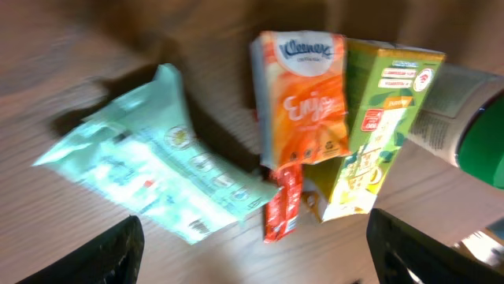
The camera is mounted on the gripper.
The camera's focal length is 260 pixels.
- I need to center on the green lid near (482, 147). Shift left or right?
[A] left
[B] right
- B
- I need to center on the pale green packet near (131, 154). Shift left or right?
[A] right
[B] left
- B
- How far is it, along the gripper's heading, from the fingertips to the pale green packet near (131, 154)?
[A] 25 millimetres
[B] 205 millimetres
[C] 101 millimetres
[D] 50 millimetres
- D
